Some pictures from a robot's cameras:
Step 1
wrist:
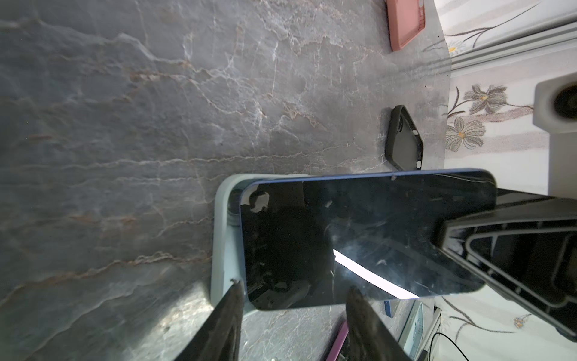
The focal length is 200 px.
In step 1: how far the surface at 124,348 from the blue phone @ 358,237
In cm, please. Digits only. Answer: 11.6
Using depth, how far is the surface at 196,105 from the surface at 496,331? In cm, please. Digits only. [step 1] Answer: 86.9
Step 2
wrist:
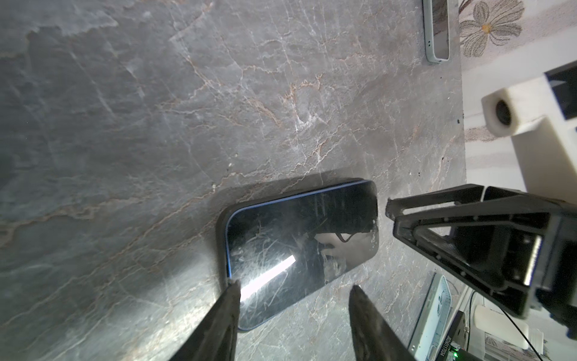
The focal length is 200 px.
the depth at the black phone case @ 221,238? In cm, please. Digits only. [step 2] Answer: 11.6
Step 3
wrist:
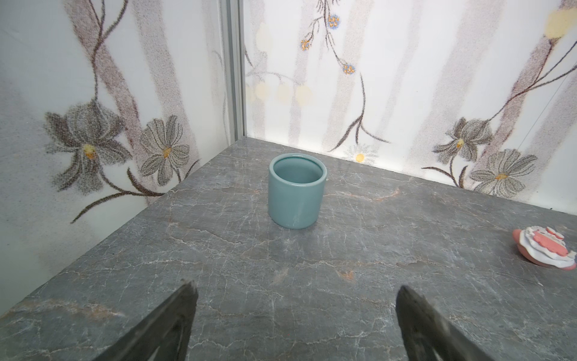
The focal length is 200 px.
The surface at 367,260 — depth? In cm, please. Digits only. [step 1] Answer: 11.6
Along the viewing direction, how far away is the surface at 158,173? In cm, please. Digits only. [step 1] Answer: 8.9
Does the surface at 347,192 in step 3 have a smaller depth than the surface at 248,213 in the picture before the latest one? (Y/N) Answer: N.
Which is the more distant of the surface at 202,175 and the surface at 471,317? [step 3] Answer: surface at 202,175
